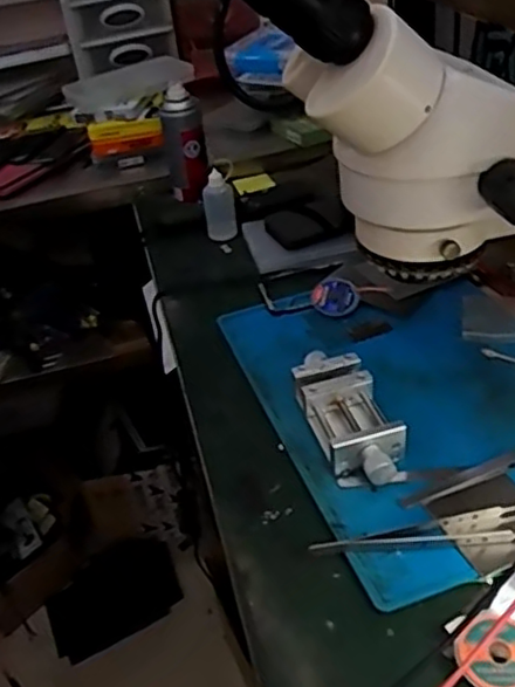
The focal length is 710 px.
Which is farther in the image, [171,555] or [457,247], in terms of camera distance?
[171,555]

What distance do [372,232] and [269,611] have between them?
24.8cm

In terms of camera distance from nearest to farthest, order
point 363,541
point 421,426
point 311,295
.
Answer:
point 363,541
point 421,426
point 311,295

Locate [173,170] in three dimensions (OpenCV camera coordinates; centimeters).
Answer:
(-10.8, -22.3, 90.4)

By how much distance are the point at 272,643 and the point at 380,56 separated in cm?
33.6

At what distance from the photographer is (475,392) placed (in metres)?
0.581

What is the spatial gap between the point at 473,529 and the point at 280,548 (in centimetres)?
12.6

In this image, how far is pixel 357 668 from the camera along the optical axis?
0.410 meters

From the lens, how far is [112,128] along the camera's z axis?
932 mm

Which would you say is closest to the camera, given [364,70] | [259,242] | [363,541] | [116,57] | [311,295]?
[364,70]

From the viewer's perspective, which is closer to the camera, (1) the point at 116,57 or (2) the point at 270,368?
(2) the point at 270,368

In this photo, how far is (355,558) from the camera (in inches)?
18.15

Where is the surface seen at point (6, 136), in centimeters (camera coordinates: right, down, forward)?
(-39.1, -32.3, 108.7)

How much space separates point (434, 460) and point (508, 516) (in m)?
0.066

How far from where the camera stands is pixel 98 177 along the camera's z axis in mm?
967

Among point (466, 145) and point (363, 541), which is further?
point (363, 541)

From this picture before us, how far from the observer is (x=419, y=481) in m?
0.507

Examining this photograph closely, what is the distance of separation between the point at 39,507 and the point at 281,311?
86.3 centimetres

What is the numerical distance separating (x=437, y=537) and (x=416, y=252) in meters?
0.184

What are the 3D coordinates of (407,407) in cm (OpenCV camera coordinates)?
(12.0, 5.1, 57.1)

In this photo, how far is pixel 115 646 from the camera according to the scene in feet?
4.116

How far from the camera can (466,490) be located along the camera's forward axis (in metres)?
0.498

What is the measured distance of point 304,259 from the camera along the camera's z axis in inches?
29.69
